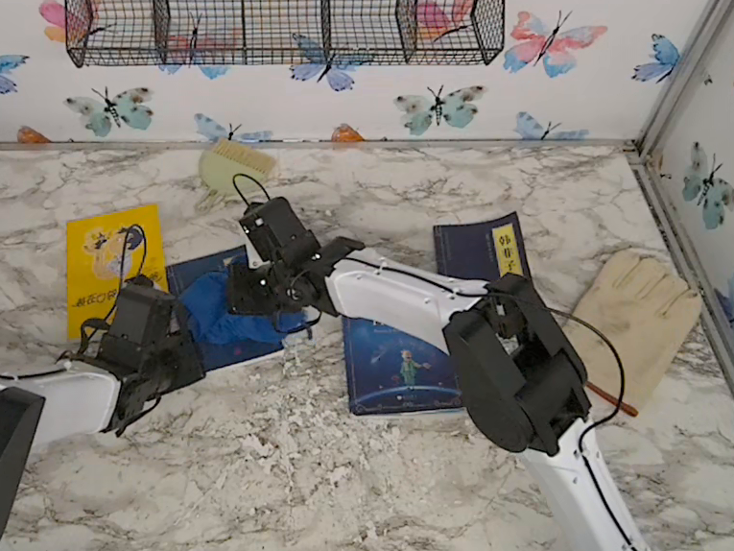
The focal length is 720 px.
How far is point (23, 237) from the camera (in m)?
1.112
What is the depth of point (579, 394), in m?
0.622
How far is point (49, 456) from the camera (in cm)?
89.8
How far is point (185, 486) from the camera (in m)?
0.875
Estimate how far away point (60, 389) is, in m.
0.591
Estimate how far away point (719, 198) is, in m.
1.089
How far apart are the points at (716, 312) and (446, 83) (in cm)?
53.5
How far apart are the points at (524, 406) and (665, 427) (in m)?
0.447
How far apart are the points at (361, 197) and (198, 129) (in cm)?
30.8
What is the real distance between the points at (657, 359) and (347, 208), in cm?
48.3
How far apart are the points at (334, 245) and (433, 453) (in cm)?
31.0
